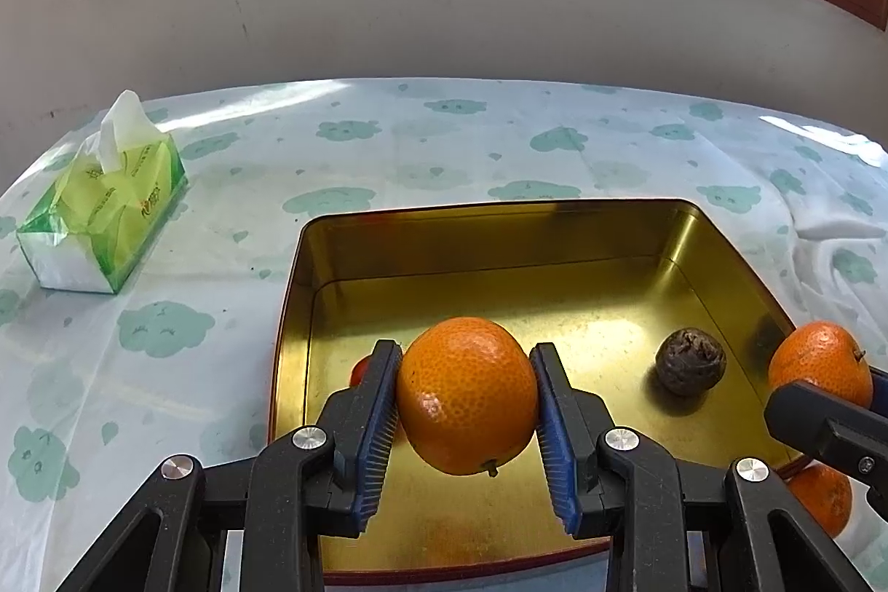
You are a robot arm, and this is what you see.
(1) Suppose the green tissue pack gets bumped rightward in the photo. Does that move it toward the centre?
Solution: yes
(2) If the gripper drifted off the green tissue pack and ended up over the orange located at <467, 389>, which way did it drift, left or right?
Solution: right
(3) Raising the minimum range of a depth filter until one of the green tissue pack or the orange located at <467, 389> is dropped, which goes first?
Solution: the orange
